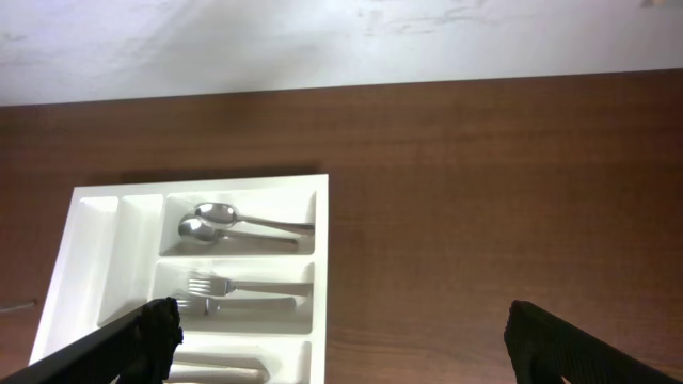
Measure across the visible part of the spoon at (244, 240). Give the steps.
Real size: about 17.8 cm
Edge pixels: (178, 225), (287, 251)
Size in pixels = sqrt((287 - 178)^2 + (251 - 225)^2) = 112 px
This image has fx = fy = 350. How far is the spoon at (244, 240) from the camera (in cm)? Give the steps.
Distance = focal length * real size / size in pixels = 350 * 17.8 / 112 = 55.6 cm
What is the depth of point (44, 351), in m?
0.498
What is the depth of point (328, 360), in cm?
47.0
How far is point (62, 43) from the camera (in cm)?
54.3
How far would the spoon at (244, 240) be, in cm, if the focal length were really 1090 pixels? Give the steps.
Distance = focal length * real size / size in pixels = 1090 * 17.8 / 112 = 173.2 cm
